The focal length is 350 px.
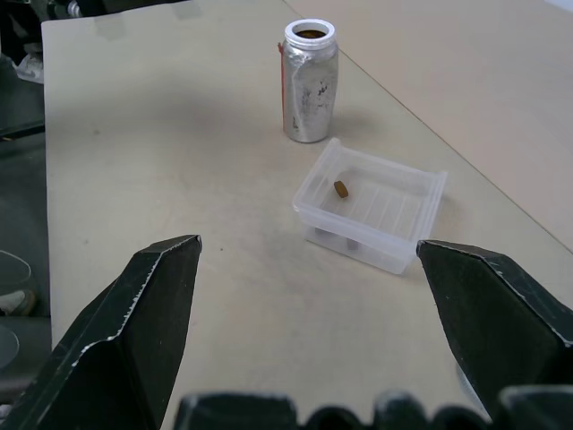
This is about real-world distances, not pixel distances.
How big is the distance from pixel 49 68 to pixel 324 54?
1.261 ft

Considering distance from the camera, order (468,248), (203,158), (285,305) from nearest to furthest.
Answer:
(468,248), (285,305), (203,158)

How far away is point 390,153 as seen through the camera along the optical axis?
0.354 meters

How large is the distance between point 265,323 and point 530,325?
7.89 inches

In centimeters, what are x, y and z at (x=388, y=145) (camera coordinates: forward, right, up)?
(36.3, 11.1, 7.2)

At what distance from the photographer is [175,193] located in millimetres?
325

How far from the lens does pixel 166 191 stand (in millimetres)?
327

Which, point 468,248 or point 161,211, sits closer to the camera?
point 468,248

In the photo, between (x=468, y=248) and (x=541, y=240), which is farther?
(x=541, y=240)

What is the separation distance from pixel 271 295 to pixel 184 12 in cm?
53.0

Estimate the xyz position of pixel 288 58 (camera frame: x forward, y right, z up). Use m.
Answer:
(0.309, 0.007, 0.138)

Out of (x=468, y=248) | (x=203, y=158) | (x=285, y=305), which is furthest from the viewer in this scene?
(x=203, y=158)

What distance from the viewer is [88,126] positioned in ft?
1.271

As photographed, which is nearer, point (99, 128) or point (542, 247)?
point (542, 247)

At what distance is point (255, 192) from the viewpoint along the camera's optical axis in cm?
32.6

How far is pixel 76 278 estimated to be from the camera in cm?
26.8

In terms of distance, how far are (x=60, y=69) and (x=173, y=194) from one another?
0.293 metres

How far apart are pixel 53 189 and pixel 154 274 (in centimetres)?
31.8

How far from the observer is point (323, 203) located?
30.8cm

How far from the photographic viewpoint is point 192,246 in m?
0.098

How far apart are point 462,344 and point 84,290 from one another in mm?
262

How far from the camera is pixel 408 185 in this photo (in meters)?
0.318

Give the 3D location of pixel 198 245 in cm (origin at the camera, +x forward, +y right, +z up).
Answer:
(10.4, -2.4, -0.9)
